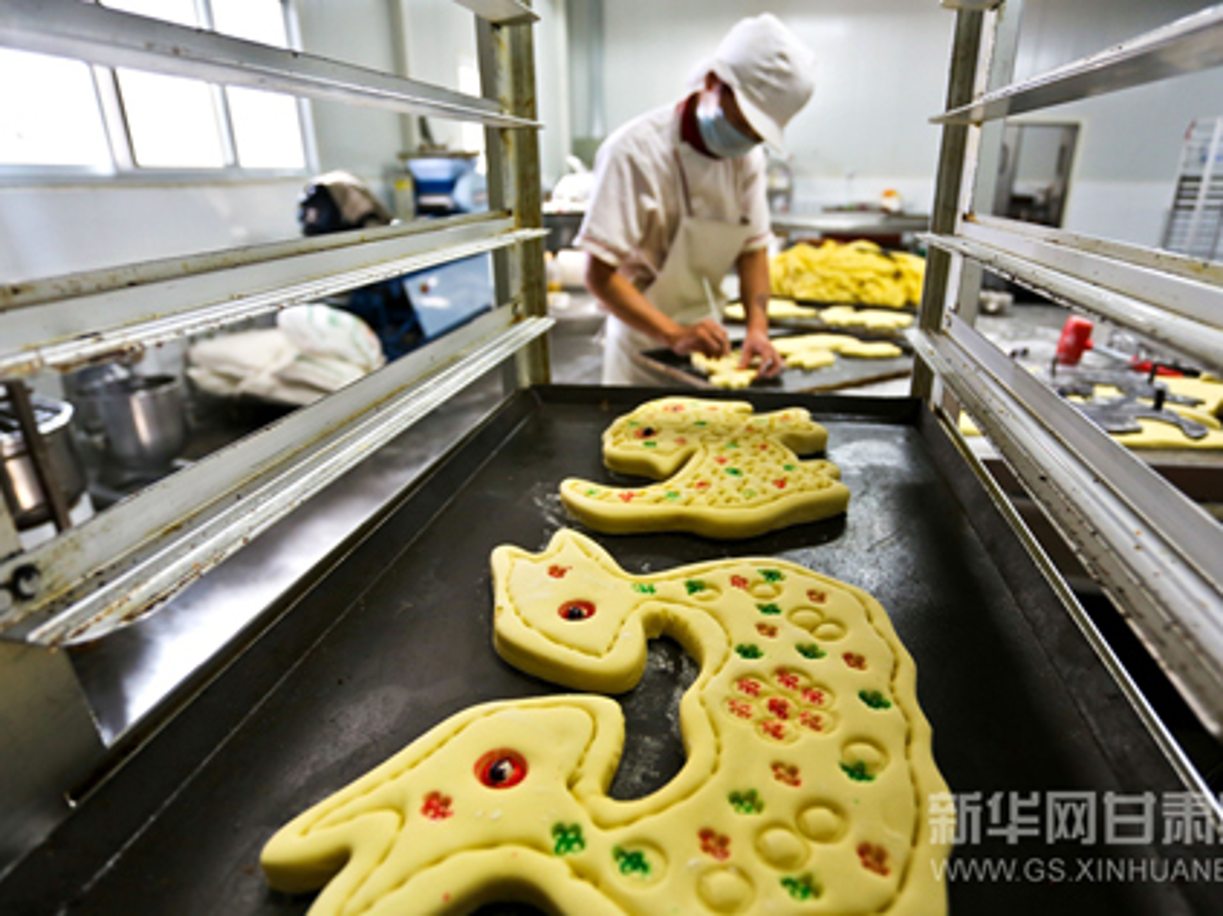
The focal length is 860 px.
For the metal bucket @ <21, 463> versus pixel <524, 749>, the deeper object is the metal bucket @ <21, 463>.
The distance of the white uniform sleeve @ <620, 206> from pixel <813, 492> is about three feet.
Of the two, the white uniform sleeve @ <620, 206> and pixel <813, 492>, the one nearest the camera is pixel <813, 492>.
Taking pixel <406, 796> as the reference, the white chef cap @ <764, 73> is farther away by three feet.
Straight-line distance, the white chef cap @ <764, 73> to the metal bucket @ <21, 463>: six feet.
Relative to the camera, pixel <666, 267> sits at a depth of seven feet.
The distance of pixel <524, 749> from pixel <666, 267> is about five feet.
